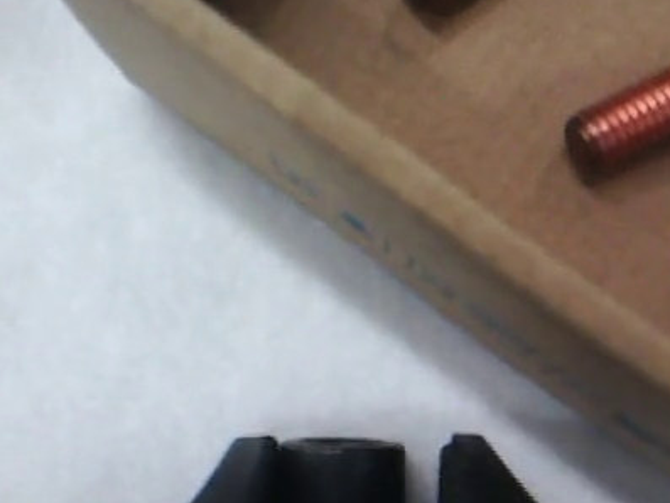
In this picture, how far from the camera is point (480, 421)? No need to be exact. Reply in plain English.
Relative to the camera, point (480, 421) sits at a depth of 0.12 m.
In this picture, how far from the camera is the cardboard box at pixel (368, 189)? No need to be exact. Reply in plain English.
Relative to the camera, the cardboard box at pixel (368, 189) sits at a depth of 0.09 m.
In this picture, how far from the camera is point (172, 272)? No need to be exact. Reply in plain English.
Relative to the camera, point (172, 272) sits at a depth of 0.13 m.
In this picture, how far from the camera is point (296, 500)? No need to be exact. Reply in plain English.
Relative to the camera, point (296, 500) sits at a depth of 0.10 m.
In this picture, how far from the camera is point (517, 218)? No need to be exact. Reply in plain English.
Relative to the camera, point (517, 218) sits at a depth of 0.13 m.
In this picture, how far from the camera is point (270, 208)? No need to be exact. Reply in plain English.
Relative to the camera, point (270, 208) sits at a depth of 0.13 m.
